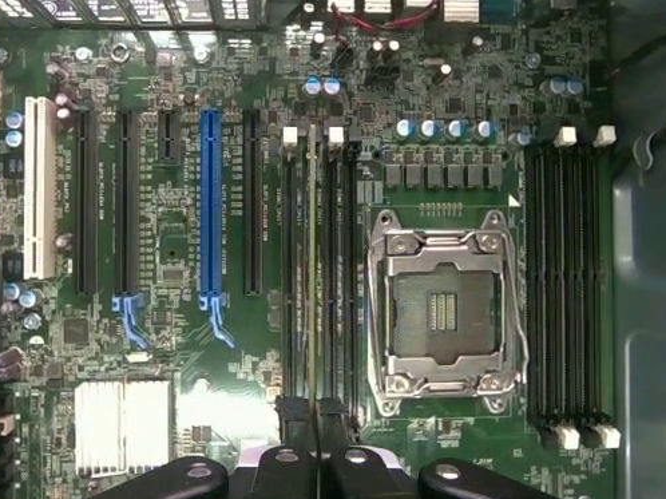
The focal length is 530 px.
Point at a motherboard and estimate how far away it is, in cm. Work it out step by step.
Pixel: (234, 222)
Edges: (2, 268), (612, 257)
Size in pixels = sqrt((612 - 2)**2 + (268 - 257)**2) = 610 px
Actual size ~ 30.6 cm
Depth = focal length * actual size / size in pixels = 530 * 30.6 / 610 = 26.6 cm
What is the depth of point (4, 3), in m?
0.234
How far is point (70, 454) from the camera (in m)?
0.257
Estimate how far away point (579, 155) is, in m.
0.264
